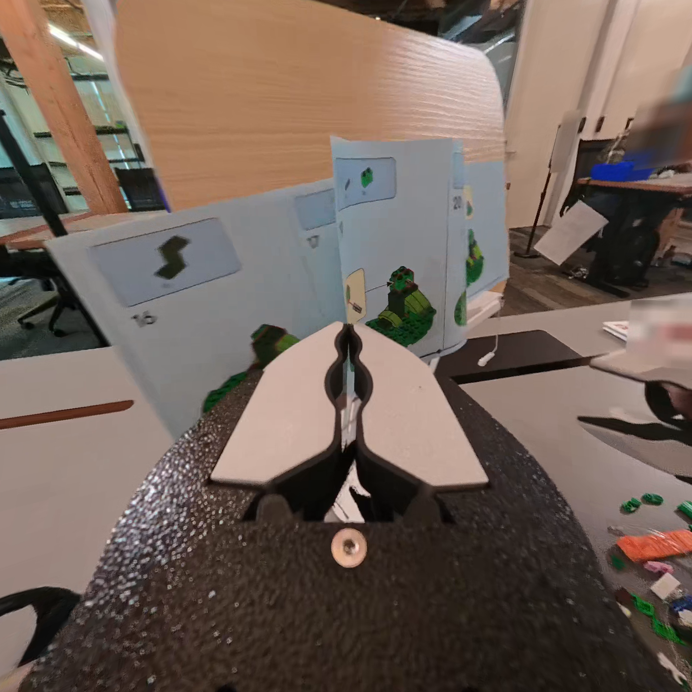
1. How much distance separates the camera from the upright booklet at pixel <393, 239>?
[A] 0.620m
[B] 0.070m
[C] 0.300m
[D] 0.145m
D
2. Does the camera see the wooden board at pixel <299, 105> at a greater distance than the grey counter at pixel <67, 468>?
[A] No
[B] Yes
A
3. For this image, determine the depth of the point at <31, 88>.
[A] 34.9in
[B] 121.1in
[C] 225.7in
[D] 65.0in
D
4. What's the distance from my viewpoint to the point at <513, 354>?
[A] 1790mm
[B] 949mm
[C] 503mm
C
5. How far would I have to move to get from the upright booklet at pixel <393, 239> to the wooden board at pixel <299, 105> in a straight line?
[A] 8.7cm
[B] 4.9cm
A
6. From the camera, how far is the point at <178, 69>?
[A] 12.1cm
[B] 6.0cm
A
